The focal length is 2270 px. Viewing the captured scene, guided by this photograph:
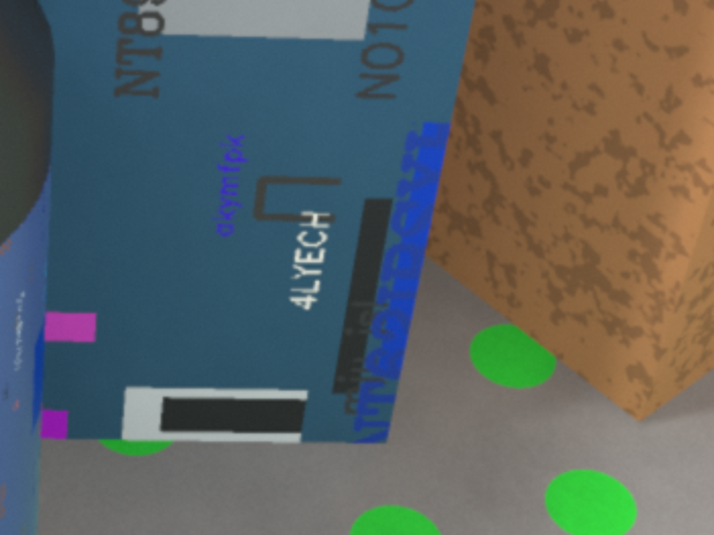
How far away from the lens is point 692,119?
0.377 meters

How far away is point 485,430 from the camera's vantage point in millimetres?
416

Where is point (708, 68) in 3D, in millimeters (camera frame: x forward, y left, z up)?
(369, -56, 32)

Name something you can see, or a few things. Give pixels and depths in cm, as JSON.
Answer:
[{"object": "box", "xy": [647, 76], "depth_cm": 38.0}]

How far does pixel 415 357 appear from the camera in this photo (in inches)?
16.83

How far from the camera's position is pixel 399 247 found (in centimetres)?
37.5

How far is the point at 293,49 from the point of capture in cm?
34.3

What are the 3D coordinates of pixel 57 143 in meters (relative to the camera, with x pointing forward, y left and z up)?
(0.352, 0.046, 0.019)

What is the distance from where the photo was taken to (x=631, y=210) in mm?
397

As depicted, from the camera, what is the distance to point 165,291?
37.7cm

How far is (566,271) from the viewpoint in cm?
41.7
